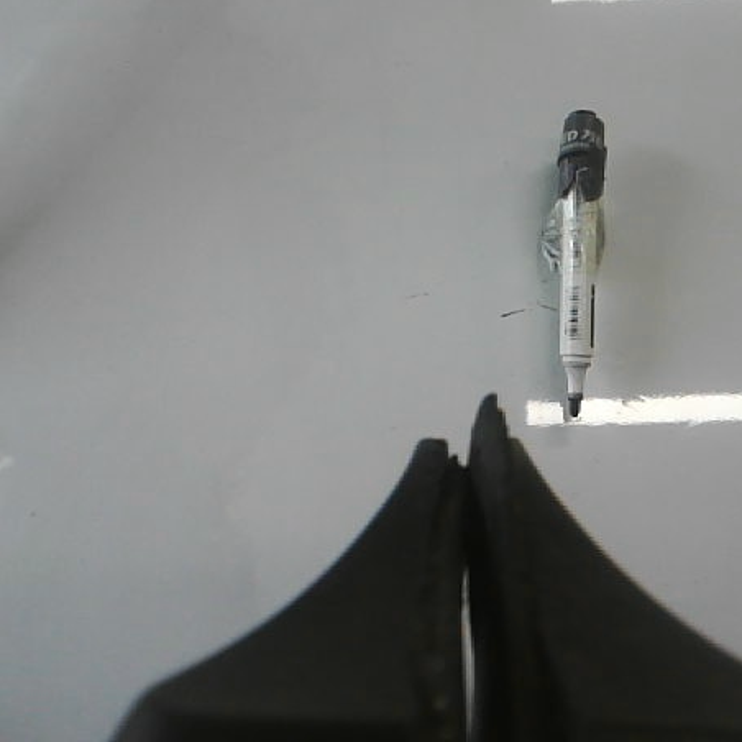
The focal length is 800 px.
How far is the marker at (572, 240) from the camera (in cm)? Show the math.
Real span ≈ 14.0 cm
Edges: (568, 421), (575, 110)
Span in the image = √((575 − 568)² + (421 − 110)²) = 311 px
Distance from the camera = focal length × real span / span in the image = 800 × 14.0 / 311 = 36.0 cm
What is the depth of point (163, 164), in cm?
39.1
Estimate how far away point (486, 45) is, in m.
0.402
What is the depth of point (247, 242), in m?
0.383
